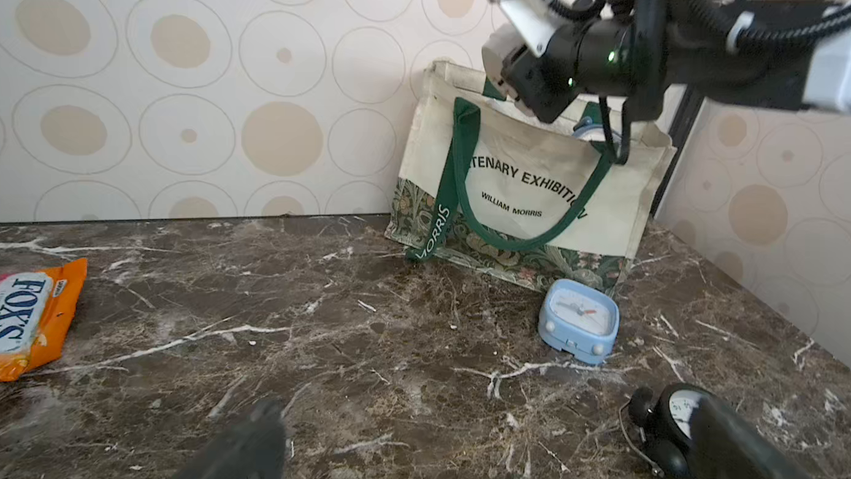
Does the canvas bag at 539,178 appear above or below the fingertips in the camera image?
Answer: above
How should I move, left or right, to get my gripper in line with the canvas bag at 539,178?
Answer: right
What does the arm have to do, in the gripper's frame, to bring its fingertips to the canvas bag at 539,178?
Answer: right: 6.2 cm / down: 11.5 cm / forward: 36.5 cm
